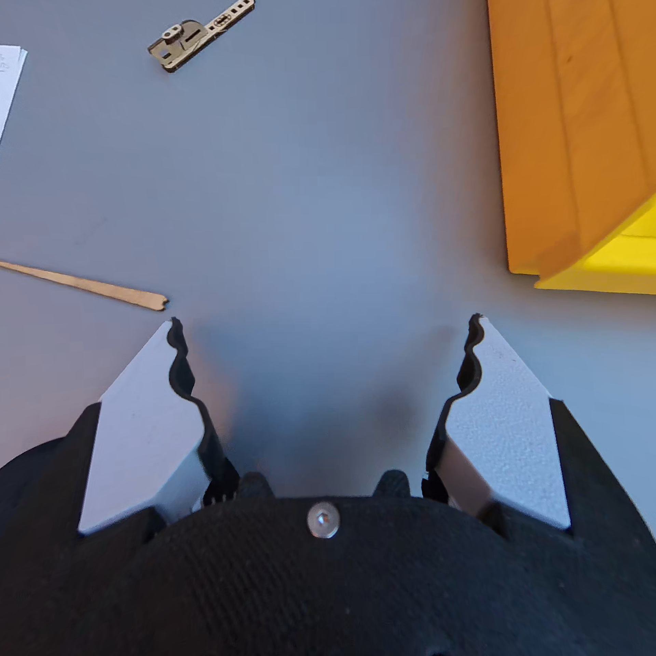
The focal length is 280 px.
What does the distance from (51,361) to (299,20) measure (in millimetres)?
275

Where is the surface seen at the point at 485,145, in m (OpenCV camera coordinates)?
(0.102, -0.119, 0.179)

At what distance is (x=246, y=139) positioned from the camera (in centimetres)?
17.7

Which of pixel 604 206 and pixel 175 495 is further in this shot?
pixel 604 206

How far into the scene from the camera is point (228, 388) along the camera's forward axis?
0.15 metres

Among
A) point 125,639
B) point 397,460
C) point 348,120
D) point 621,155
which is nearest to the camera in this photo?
point 125,639

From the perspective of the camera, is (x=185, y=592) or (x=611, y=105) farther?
(x=611, y=105)

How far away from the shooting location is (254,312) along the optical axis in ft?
0.51

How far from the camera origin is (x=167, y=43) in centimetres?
17.6

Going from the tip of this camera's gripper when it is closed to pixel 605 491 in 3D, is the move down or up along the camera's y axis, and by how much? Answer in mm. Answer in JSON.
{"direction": "down", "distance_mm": 48}

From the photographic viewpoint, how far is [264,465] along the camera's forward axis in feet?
0.46

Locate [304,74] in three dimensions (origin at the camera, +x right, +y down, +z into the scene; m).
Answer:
(-0.016, -0.173, 0.188)

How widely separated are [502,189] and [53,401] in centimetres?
28.0

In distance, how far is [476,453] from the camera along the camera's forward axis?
0.213ft

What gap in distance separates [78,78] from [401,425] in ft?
0.99

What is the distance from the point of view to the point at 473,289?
0.523ft

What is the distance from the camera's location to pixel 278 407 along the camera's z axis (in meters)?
0.14

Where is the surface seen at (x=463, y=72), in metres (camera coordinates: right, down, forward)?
(0.094, -0.177, 0.190)

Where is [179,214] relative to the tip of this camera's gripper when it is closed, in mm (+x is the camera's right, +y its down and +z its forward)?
(-88, -55, 13)

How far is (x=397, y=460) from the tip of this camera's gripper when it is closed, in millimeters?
90

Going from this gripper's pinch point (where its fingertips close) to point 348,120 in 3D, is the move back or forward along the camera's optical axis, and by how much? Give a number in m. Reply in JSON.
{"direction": "forward", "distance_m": 0.028}

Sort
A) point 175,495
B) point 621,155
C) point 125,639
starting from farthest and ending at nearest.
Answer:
point 621,155 > point 175,495 > point 125,639

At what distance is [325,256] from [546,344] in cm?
13.4

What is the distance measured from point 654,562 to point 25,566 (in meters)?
0.11

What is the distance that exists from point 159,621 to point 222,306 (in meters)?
0.13

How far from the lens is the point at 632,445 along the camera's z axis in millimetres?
144

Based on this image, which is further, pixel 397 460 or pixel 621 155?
pixel 397 460
